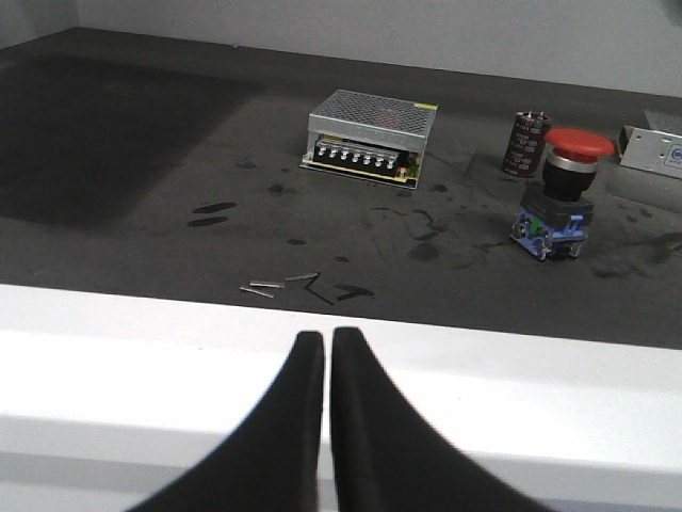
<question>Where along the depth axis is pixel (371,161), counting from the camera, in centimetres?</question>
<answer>Maybe 41.9 centimetres.</answer>
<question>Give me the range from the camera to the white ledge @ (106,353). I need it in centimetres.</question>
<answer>The camera is 19.8 centimetres from the white ledge @ (106,353).</answer>
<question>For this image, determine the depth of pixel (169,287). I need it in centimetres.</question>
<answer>Depth: 26.9 centimetres.</answer>
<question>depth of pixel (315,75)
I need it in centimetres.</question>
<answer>About 75.7 centimetres.</answer>
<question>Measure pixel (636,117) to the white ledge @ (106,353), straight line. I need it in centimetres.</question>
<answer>Close to 76.9 centimetres.</answer>
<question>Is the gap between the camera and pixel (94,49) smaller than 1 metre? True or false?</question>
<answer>True</answer>
